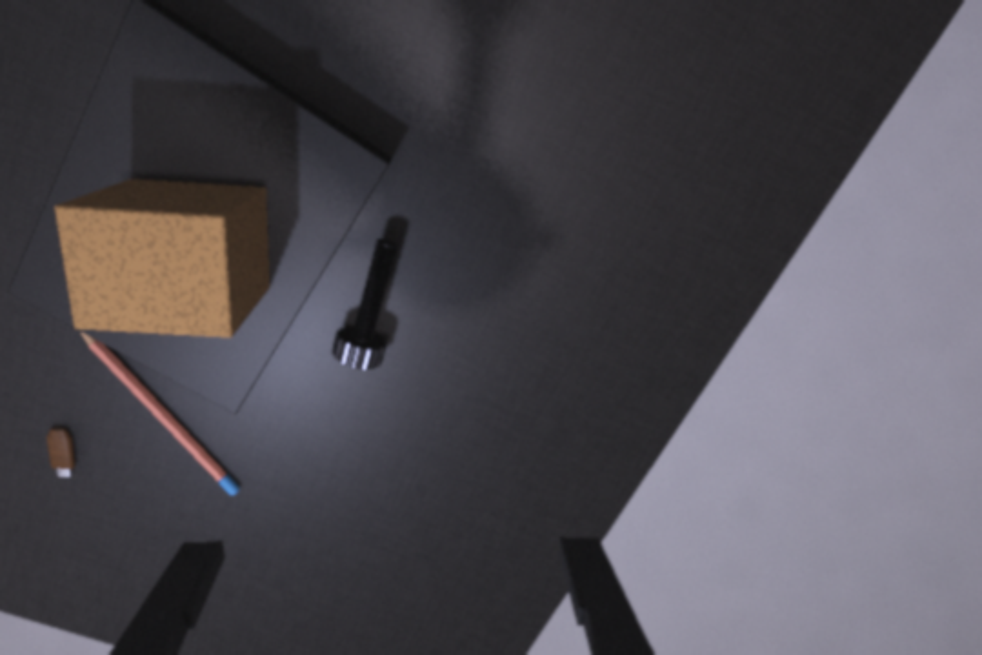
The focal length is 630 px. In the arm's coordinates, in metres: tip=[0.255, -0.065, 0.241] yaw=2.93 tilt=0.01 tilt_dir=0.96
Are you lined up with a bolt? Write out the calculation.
Bolt: at (362, 337)
Where the gripper would land: (419, 253)
Gap right in the image ≈ -0.031 m
Gap up in the image ≈ -0.042 m
Image right, in the arm's axes = (cos(yaw), sin(yaw)) = (cos(2.93), sin(2.93)) = (-0.978, 0.210)
Image up, in the arm's axes = (-sin(yaw), cos(yaw)) = (-0.210, -0.978)
Move = gap right * image right + gap up * image up = -0.031 * (-0.978, 0.210) + (-0.042) * (-0.210, -0.978) = (0.039, 0.035) m
Goal = tip + move = (0.255, -0.065) + (0.039, 0.035) = (0.294, -0.030) m
Distance to move = sqrt(0.039^2 + 0.035^2) = 0.052 m
Lined up (within 0.02 m)? 0.052 >= 0.02, so no
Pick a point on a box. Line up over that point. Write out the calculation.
Box: at (166, 257)
Where the gripper would land: (419, 253)
Gap right in the image ≈ -0.097 m
Gap up in the image ≈ 0.024 m
Image right, in the arm's axes = (cos(yaw), sin(yaw)) = (cos(2.93), sin(2.93)) = (-0.978, 0.210)
Image up, in the arm's axes = (-sin(yaw), cos(yaw)) = (-0.210, -0.978)
Move = gap right * image right + gap up * image up = -0.097 * (-0.978, 0.210) + 0.024 * (-0.210, -0.978) = (0.090, -0.044) m
Goal = tip + move = (0.255, -0.065) + (0.090, -0.044) = (0.345, -0.109) m
Distance to move = sqrt(0.090^2 + (-0.044)^2) = 0.100 m
Lined up to begin with (within 0.02 m)? 0.100 >= 0.02, so no
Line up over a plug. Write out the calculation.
Plug: at (60, 450)
Where the gripper would land: (419, 253)
Gap right in the image ≈ -0.221 m
Gap up in the image ≈ -0.120 m
Image right, in the arm's axes = (cos(yaw), sin(yaw)) = (cos(2.93), sin(2.93)) = (-0.978, 0.210)
Image up, in the arm's axes = (-sin(yaw), cos(yaw)) = (-0.210, -0.978)
Move = gap right * image right + gap up * image up = -0.221 * (-0.978, 0.210) + (-0.120) * (-0.210, -0.978) = (0.241, 0.071) m
Goal = tip + move = (0.255, -0.065) + (0.241, 0.071) = (0.496, 0.006) m
Distance to move = sqrt(0.241^2 + 0.071^2) = 0.251 m
Lined up to begin with (within 0.02 m)? 0.251 >= 0.02, so no
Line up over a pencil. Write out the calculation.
Pencil: at (162, 415)
Where the gripper would land: (419, 253)
Gap right in the image ≈ -0.154 m
Gap up in the image ≈ -0.097 m
Image right, in the arm's axes = (cos(yaw), sin(yaw)) = (cos(2.93), sin(2.93)) = (-0.978, 0.210)
Image up, in the arm's axes = (-sin(yaw), cos(yaw)) = (-0.210, -0.978)
Move = gap right * image right + gap up * image up = -0.154 * (-0.978, 0.210) + (-0.097) * (-0.210, -0.978) = (0.171, 0.063) m
Goal = tip + move = (0.255, -0.065) + (0.171, 0.063) = (0.426, -0.002) m
Distance to move = sqrt(0.171^2 + 0.063^2) = 0.182 m
Lined up to begin with (within 0.02 m)? 0.182 >= 0.02, so no
